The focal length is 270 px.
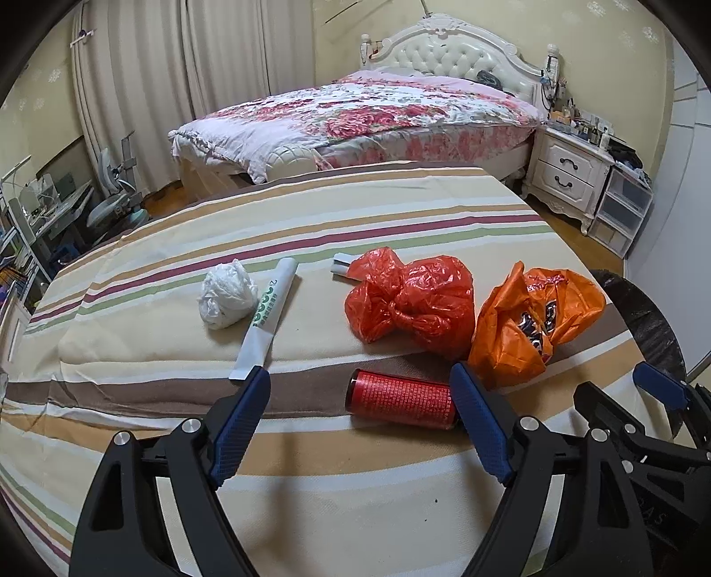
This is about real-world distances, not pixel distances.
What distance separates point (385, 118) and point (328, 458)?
71.9cm

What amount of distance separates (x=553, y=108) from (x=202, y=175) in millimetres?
2253

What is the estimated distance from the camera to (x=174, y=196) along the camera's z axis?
1965mm

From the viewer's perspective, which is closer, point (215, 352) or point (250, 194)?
point (215, 352)

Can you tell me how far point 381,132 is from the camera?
1.821ft

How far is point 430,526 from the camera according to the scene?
0.09 meters

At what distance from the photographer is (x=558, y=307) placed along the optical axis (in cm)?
11.8

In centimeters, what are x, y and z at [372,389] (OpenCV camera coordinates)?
(0.6, 4.2, 11.9)

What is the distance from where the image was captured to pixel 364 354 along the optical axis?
0.507ft

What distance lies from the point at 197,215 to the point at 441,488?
362 millimetres

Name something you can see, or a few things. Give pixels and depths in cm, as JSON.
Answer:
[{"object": "flowered bed", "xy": [378, 116], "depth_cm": 58.5}, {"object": "white toothpaste tube", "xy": [267, 318], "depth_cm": 16.3}, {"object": "red bottle", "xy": [402, 400], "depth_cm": 11.6}, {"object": "orange plastic bag", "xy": [533, 322], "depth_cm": 11.6}, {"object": "red plastic bag", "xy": [411, 302], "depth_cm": 13.4}, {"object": "crumpled white bag", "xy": [227, 300], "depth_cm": 15.2}]

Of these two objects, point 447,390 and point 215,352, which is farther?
point 215,352

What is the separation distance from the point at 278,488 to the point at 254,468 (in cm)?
1.7

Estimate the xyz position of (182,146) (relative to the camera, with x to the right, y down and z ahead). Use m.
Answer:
(-0.930, -0.795, 1.042)

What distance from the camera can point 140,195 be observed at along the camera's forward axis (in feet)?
4.99

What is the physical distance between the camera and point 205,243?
0.795 ft

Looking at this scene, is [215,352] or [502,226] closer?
[215,352]

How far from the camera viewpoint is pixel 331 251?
218mm
